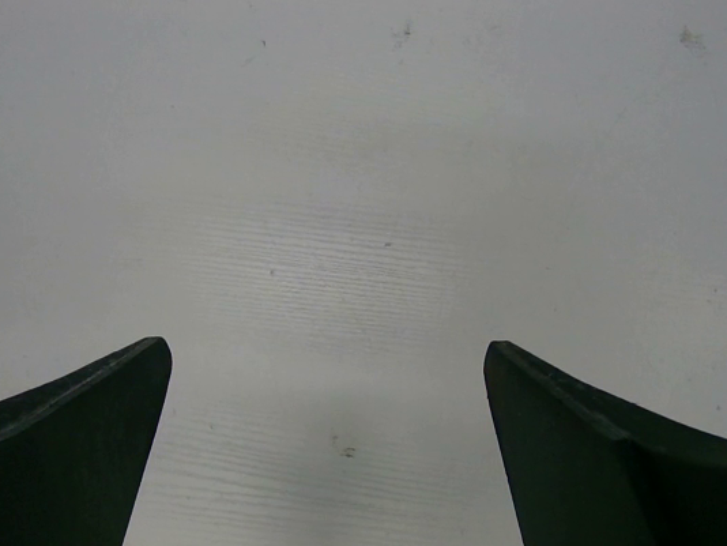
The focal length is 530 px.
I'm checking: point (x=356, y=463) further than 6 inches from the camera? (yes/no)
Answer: yes
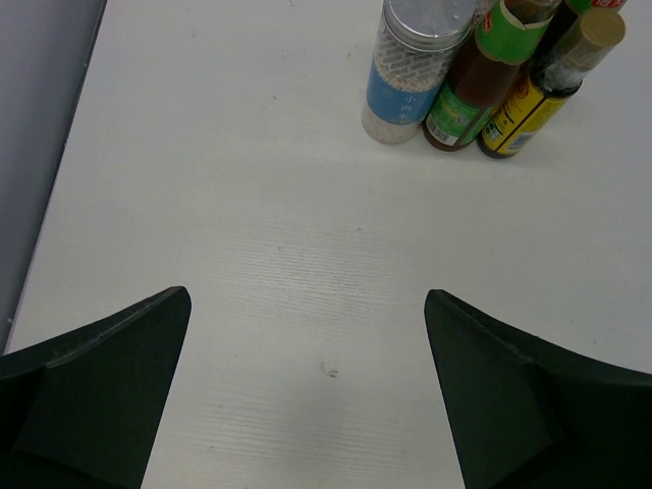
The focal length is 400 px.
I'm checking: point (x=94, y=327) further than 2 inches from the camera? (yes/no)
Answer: yes
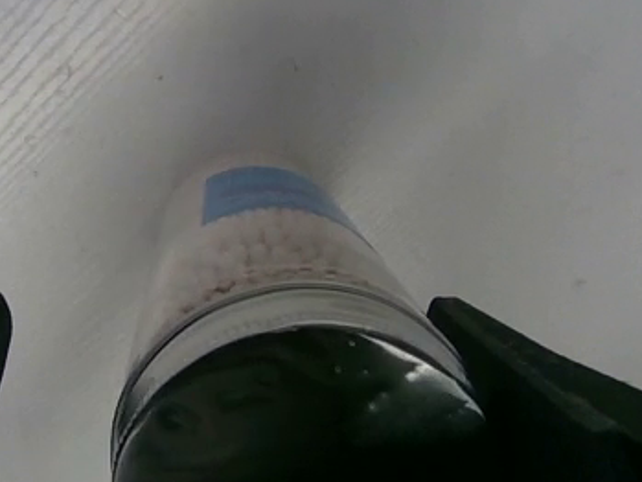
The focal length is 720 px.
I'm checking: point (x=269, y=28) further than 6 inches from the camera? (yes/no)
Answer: yes
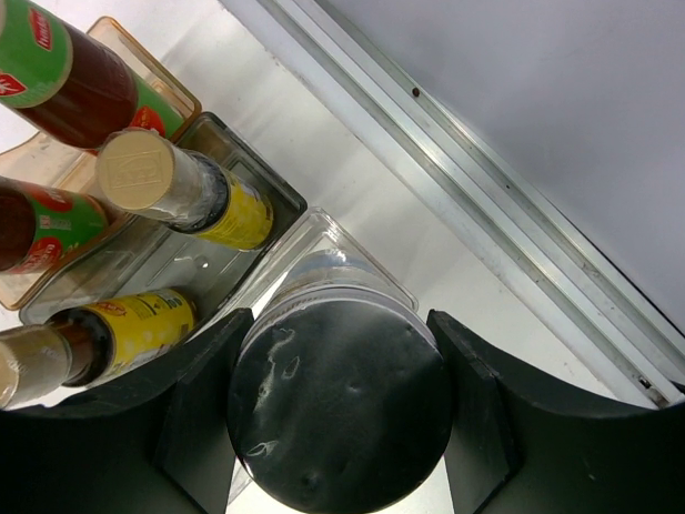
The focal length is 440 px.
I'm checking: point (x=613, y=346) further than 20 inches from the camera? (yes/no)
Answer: no
